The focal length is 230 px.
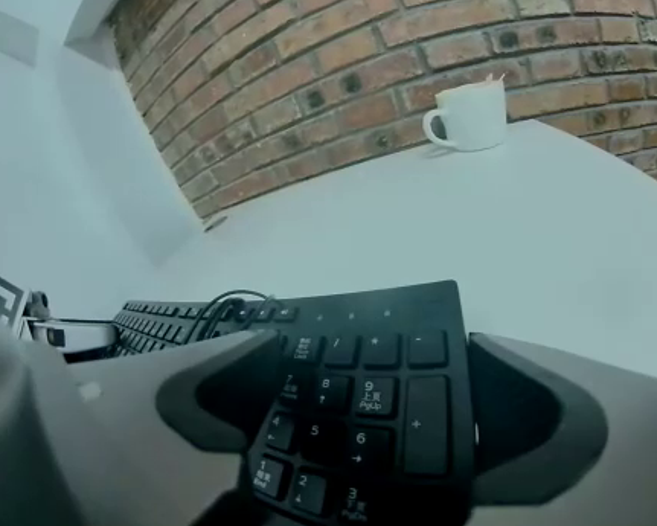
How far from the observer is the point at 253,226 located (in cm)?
40.3

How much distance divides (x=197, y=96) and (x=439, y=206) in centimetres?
57.3

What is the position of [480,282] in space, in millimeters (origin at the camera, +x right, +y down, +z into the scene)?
(95, 15, 126)

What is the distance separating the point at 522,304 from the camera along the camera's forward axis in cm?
10.2

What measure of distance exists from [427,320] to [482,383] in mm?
35

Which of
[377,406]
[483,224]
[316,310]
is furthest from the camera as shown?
[483,224]

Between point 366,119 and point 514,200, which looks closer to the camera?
point 514,200

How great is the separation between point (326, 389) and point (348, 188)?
11.89 inches

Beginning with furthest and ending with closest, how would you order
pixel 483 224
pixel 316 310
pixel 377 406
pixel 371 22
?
pixel 371 22 > pixel 483 224 > pixel 316 310 > pixel 377 406

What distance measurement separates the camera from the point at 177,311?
0.170 m

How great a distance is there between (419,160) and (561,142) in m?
0.207

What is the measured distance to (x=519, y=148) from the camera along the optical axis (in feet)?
0.691

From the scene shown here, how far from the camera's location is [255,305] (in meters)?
0.141

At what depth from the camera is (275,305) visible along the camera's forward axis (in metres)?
0.135

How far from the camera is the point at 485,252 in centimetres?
14.0

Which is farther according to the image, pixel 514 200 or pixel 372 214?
pixel 372 214

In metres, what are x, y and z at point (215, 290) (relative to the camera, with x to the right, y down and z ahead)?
(-0.139, 0.036, 0.282)

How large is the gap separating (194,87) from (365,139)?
0.419 meters

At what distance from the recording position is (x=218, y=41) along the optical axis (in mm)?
332

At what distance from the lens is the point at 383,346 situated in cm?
9.9

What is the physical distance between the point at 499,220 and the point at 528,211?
1.09 inches

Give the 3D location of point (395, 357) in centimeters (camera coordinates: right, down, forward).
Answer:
(2.7, 4.1, 9.3)

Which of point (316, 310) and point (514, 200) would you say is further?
point (514, 200)
